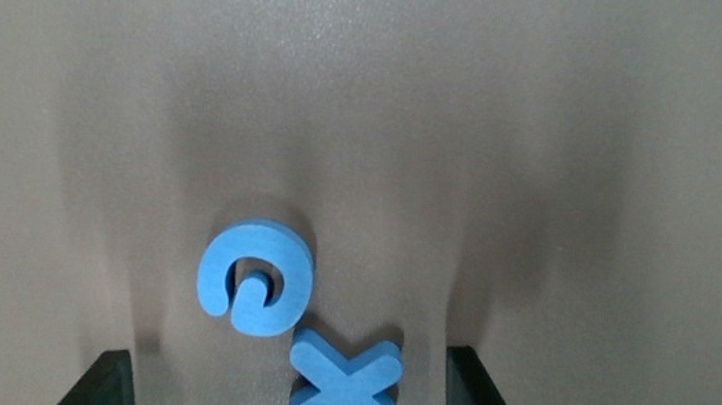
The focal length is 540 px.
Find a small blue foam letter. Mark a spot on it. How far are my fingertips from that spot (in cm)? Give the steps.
Where the fingertips would meet: pixel (290, 356), depth ~ 16.4 cm
Small blue foam letter: pixel (259, 314), depth ~ 14.7 cm
Forward = object depth - fingertip depth = 14.7 - 16.4 = -1.7 cm
Right of the fingertips ~ -0.7 cm
Down from the fingertips ~ -1.8 cm
Total distance = sqrt(forward**2 + right**2 + down**2) = sqrt((-1.7)**2 + (-0.7)**2 + (-1.8)**2) = 2.6 cm
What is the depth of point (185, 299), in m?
0.155
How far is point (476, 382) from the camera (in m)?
0.126
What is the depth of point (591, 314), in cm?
14.7
